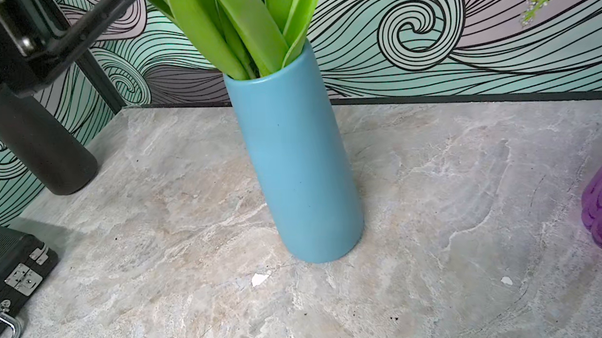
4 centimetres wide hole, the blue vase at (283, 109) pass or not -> No.
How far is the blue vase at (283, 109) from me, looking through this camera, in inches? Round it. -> It's 10 inches away.
